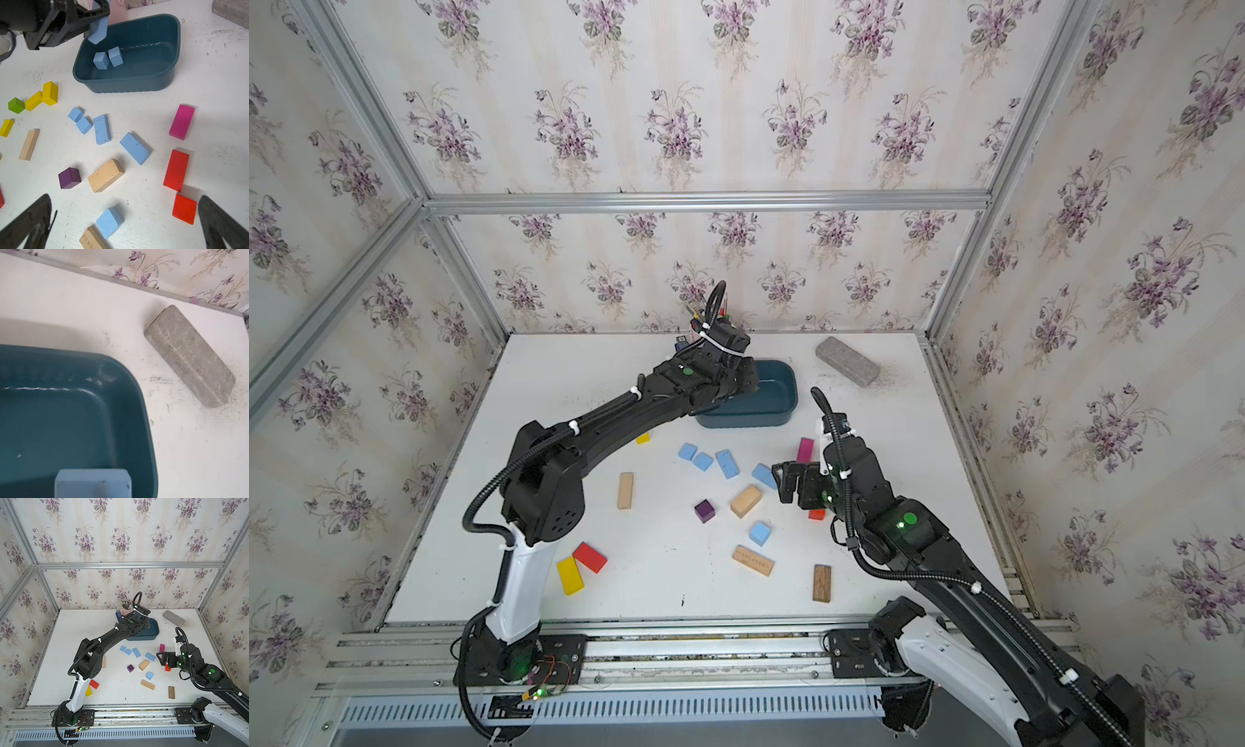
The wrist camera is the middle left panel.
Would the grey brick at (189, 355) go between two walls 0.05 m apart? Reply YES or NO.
NO
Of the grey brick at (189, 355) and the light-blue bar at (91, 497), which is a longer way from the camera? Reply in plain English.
Depth comparison of the grey brick at (189, 355) and the light-blue bar at (91, 497): the farther is the grey brick.
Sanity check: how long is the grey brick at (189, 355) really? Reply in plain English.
The maximum extent of the grey brick at (189, 355) is roughly 0.163 m.
